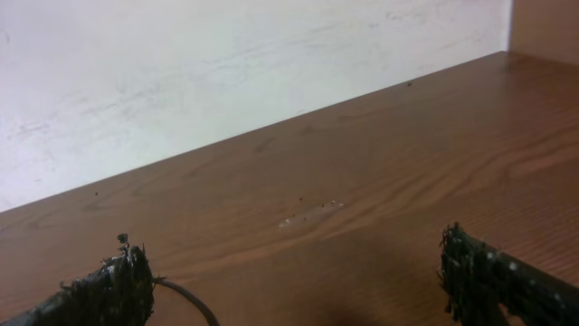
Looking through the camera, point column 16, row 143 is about 21.8 in away.
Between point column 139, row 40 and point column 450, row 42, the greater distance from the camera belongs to point column 450, row 42.
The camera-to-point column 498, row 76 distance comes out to 20.2 in.
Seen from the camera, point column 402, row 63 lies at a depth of 23.2 in.
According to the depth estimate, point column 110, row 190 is 22.0 in from the camera.
